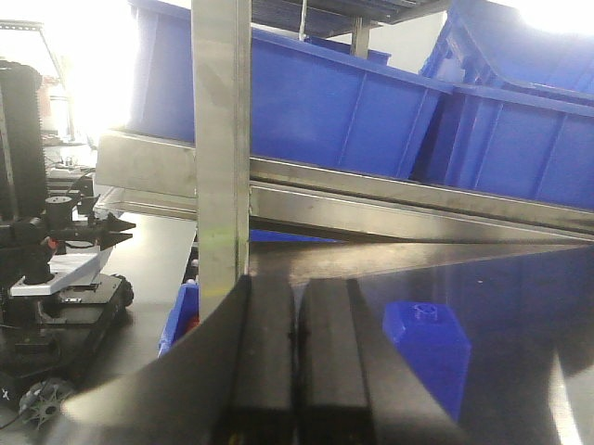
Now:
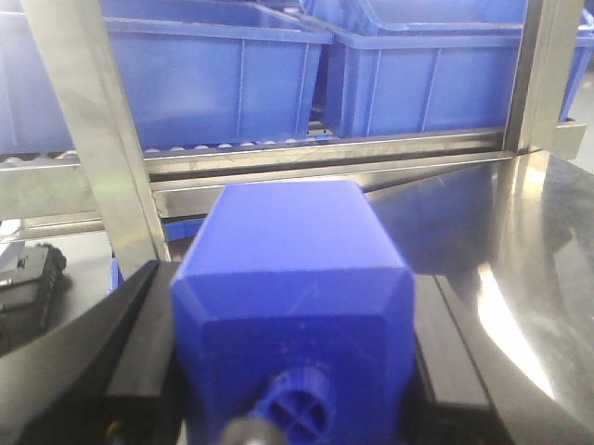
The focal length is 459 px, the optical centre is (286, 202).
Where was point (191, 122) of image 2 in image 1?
[298, 142]
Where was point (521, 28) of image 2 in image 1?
out of view
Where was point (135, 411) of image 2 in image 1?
on the gripper
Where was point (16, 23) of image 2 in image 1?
[172, 12]
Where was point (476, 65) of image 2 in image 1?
out of view
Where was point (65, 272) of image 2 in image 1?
[128, 308]
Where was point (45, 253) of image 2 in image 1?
[118, 283]
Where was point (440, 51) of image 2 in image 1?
[566, 117]
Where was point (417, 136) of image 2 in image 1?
[529, 202]
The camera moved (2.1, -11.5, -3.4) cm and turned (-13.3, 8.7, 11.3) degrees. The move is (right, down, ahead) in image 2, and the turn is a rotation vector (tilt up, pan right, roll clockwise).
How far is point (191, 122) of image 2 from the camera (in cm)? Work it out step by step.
Same point in image 1: (298, 142)
Lens distortion: small
Without the rotation = (298, 142) rotated by (13.3, -8.7, -11.3) degrees = (203, 33)
Shift in y = 33 - 122 = -89 px
Pixels from centre = 33 - 202 = -169 px
Depth = (focal length × move down - pixels from centre × move ahead) / shift = (459 × (-11.5) - (-169) × (-3.4)) / (-89) = (-5278.5 - 574.6) / (-89) = -5853.1 / (-89) = 65.8 cm
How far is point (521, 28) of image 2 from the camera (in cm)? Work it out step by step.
Same point in image 1: out of view, so can't triangulate
Depth by eye ≈ 68.7 cm
